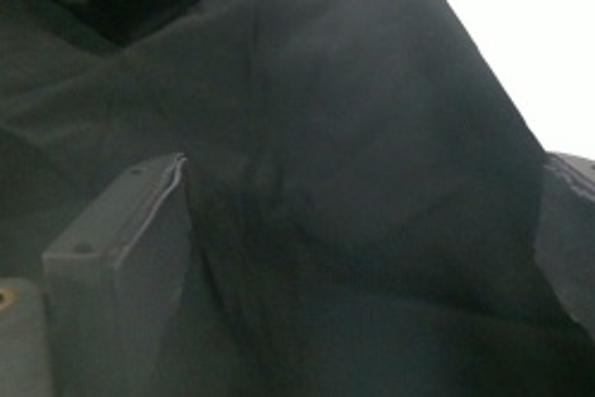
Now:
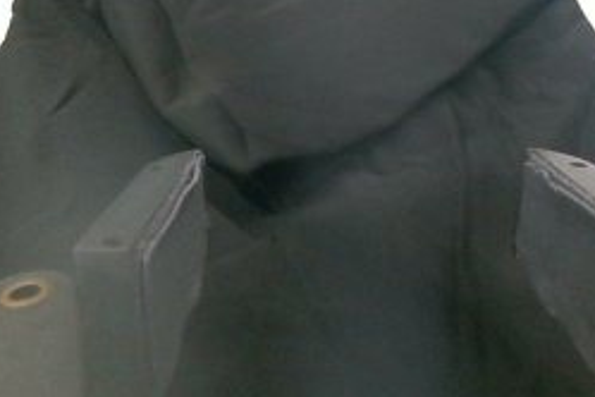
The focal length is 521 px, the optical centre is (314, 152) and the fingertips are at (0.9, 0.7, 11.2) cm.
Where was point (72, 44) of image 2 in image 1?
out of view
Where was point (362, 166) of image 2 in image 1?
[196, 13]
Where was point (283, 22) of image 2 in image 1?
out of view
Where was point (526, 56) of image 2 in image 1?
out of view
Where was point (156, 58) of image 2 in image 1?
out of view
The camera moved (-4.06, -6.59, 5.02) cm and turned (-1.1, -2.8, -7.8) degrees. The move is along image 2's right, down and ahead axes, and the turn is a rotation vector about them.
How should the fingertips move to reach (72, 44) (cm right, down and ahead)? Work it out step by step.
Match in image 1: out of view, so can't triangulate
Depth ~ 18.4 cm
Right of the camera = (x - centre x) * depth / focal length = (72 - 314) * 18.4 / 521 = -8.5 cm
Down from the camera = (y - centre y) * depth / focal length = (44 - 152) * 18.4 / 521 = -3.8 cm
Offset = (right, down, depth) - fingertips = (-8.5, -3.8, 18.4) - (0.9, 0.7, 11.2) = (-9.4, -4.5, 7.2) cm
Between the fingers? no
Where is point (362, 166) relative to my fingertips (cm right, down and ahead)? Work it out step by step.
Match in image 1: (196, 13)
Lens distortion: small
Corrected for the turn = (196, 13) rotated by (1.1, 2.8, 7.8) degrees = (242, -9)
Parallax in y = -9 - 166 = -175 px
Pixels from centre = -9 - 152 = -161 px
Depth = (focal length * move down - pixels from centre * move ahead) / parallax = (521 * (-6.59) - (-161) * 5.02) / (-175) = (-3433.39 - (-808.22)) / (-175) = -2625.17 / (-175) = 15.0 cm
Right of the camera = (x - centre x) * depth / focal length = (362 - 314) * 15.0 / 521 = 1.4 cm
Down from the camera = (y - centre y) * depth / focal length = (166 - 152) * 15.0 / 521 = 0.4 cm
Offset = (right, down, depth) - fingertips = (1.4, 0.4, 15.0) - (0.9, 0.7, 11.2) = (0.5, -0.3, 3.8) cm
Between the fingers? no
